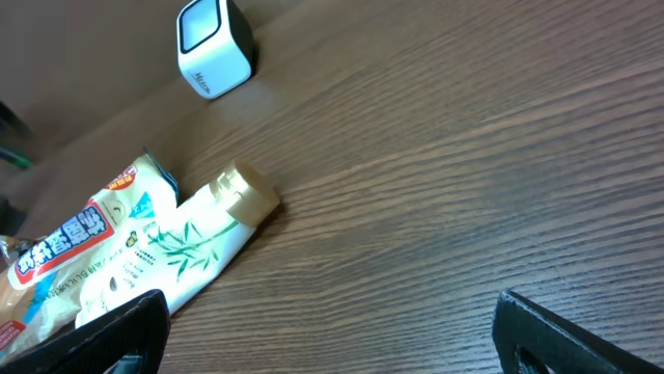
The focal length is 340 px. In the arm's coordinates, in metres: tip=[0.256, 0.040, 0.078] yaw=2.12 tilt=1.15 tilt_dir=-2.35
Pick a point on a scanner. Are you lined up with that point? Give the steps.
Scanner: pixel (213, 47)
Spot straight below the gripper: (421, 365)
Error right in the picture ~ -0.189 m
Error up in the picture ~ 0.360 m
Picture right, in the arm's axes = (cos(yaw), sin(yaw)) = (cos(2.12), sin(2.12)) = (-0.522, 0.853)
Picture up, in the arm's axes = (-sin(yaw), cos(yaw)) = (-0.853, -0.522)
Move = error right * picture right + error up * picture up = -0.189 * (-0.522, 0.853) + 0.360 * (-0.853, -0.522) = (-0.208, -0.349) m
Target = tip + move = (0.256, 0.040) + (-0.208, -0.349) = (0.048, -0.309) m
Distance to move = sqrt((-0.208)**2 + (-0.349)**2) = 0.406 m
Lined up (within 0.02 m)? 0.406 >= 0.02, so no
